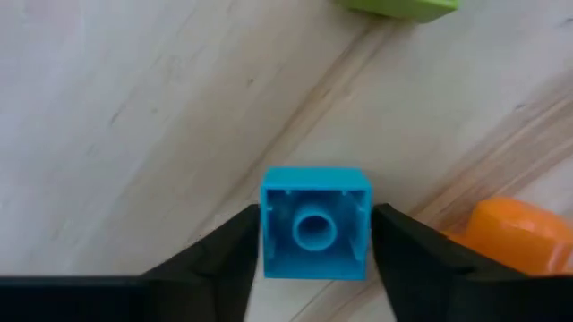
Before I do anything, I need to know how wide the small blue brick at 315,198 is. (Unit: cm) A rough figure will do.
Around 3 cm.

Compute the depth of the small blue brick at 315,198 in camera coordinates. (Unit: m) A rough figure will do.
Around 0.09 m.

